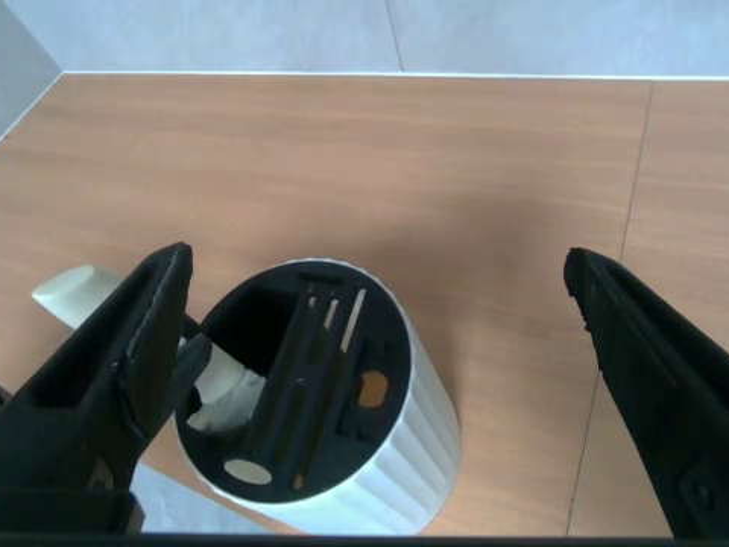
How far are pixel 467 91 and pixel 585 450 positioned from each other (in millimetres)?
449

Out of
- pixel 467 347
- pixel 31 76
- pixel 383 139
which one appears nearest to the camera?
pixel 467 347

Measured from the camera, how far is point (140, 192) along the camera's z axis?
2.395 feet

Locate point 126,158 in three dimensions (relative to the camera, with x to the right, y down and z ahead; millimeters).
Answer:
(-390, -188, 792)

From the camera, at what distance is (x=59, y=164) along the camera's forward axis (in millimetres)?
844

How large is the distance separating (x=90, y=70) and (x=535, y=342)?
97.2 centimetres

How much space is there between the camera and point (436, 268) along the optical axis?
1.680ft

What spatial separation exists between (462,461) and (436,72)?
0.480m

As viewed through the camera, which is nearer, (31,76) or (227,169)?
(227,169)

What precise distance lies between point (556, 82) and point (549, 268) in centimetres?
26.2

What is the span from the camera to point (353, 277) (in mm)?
306

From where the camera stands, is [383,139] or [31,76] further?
[31,76]

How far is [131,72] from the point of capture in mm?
897

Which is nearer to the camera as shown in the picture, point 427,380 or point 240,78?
point 427,380

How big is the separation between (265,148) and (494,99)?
0.317 meters

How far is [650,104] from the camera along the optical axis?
1.785ft

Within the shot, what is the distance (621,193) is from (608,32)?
0.571 ft

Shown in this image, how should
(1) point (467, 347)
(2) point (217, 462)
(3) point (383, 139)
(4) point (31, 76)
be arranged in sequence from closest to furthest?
1. (2) point (217, 462)
2. (1) point (467, 347)
3. (3) point (383, 139)
4. (4) point (31, 76)

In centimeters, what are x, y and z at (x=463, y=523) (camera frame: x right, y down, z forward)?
(7.4, 18.9, 37.6)

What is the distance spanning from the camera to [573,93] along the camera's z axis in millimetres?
589

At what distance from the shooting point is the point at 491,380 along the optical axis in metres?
0.435

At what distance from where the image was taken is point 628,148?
53.1 centimetres

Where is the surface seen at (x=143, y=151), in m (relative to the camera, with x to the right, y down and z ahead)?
(-0.361, -0.199, 0.789)
